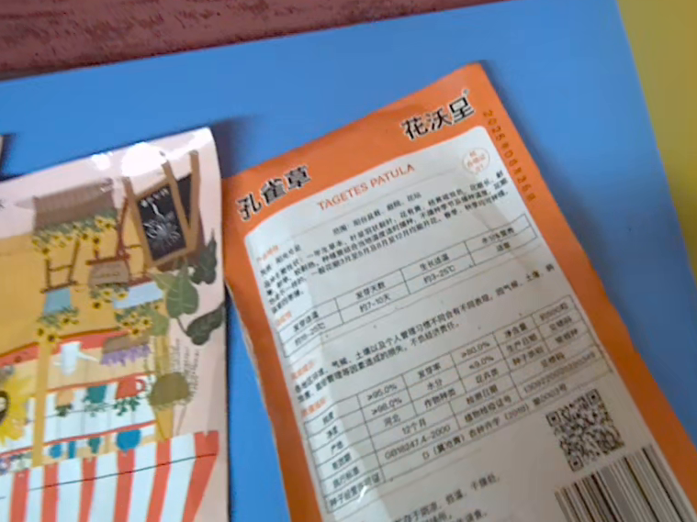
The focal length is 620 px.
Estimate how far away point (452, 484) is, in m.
0.170
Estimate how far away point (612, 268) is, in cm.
19.5
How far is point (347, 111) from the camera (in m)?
0.234
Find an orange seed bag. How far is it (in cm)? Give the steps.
Pixel: (458, 354)
Edge pixels: (285, 487), (617, 315)
Span in pixels = sqrt((617 - 285)**2 + (487 - 315)**2) = 374 px
Real span ~ 10.8 cm
Distance from the camera = focal length * real span / span in pixels = 620 * 10.8 / 374 = 17.9 cm
